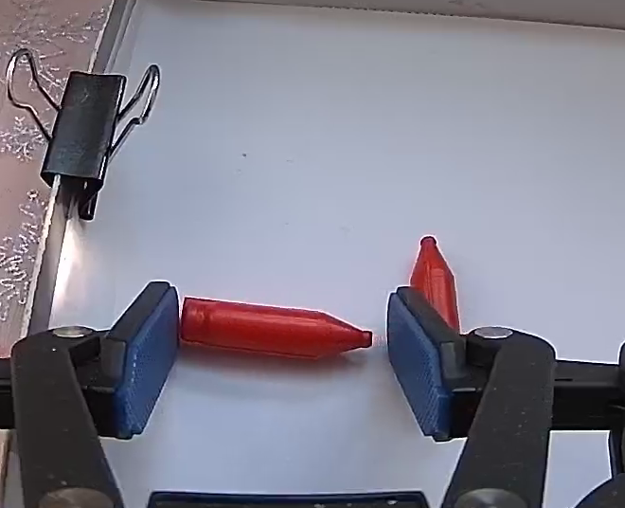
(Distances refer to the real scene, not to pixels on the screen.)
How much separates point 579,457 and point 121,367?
4.67 inches

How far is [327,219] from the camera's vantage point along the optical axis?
196 millimetres

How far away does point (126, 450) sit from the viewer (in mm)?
158

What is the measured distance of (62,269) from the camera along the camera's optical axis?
6.21 inches

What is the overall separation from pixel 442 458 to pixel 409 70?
12.7 cm

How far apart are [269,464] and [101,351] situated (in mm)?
66

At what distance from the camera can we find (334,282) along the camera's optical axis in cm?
18.6

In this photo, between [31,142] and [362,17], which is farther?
[362,17]

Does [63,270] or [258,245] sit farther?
[258,245]

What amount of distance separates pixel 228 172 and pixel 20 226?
62 millimetres

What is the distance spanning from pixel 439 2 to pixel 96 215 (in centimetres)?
14.2

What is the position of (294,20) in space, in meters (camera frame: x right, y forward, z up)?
(-0.006, 0.234, 0.080)

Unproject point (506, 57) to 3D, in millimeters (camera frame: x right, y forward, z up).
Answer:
(69, 236, 68)

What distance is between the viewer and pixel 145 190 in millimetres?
192

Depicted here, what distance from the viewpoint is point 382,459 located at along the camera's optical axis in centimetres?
16.5

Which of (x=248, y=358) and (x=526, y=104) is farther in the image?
(x=526, y=104)

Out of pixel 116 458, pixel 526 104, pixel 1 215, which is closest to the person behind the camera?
pixel 116 458

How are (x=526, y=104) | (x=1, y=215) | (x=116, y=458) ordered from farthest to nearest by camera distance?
(x=526, y=104) → (x=1, y=215) → (x=116, y=458)

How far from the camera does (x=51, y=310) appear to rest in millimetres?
151

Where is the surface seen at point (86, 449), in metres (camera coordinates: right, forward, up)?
(-0.025, 0.074, -0.023)

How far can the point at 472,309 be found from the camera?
0.186 m

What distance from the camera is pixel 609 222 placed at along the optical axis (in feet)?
0.670

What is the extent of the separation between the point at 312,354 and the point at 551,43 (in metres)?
0.151
